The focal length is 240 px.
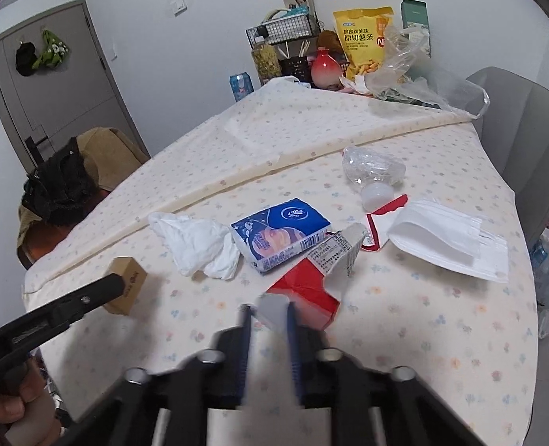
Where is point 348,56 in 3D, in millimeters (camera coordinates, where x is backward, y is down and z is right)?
(-642, -559, 246)

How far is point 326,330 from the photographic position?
150 millimetres

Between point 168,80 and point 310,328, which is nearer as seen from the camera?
point 310,328

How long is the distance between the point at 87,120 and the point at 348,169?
1.81 m

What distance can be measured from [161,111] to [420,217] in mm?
1676

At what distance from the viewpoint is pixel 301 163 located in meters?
0.33

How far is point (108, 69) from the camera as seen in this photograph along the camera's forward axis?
1218 millimetres

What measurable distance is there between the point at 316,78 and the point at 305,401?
2.702 ft

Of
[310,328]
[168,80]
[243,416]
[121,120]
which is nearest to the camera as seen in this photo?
[310,328]

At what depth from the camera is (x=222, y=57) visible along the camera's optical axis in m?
0.99

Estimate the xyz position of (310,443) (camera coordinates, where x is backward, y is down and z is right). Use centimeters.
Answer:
(-9.4, 12.3, 2.2)

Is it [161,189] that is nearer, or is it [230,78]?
[161,189]

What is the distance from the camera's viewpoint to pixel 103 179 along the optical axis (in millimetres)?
588

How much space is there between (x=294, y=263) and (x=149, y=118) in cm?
174.0

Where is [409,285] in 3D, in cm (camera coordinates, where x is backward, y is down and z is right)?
(-15.9, 4.4, 10.3)

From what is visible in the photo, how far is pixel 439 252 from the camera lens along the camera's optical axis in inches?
5.22

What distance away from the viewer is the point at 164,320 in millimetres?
183

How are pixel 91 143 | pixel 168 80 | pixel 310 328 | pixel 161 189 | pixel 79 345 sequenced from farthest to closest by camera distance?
pixel 168 80, pixel 91 143, pixel 161 189, pixel 79 345, pixel 310 328

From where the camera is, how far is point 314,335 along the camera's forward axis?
89 millimetres

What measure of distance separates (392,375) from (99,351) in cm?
24.4

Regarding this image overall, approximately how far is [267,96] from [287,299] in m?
0.50

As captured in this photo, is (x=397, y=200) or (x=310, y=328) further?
(x=397, y=200)

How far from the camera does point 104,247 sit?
0.29 metres
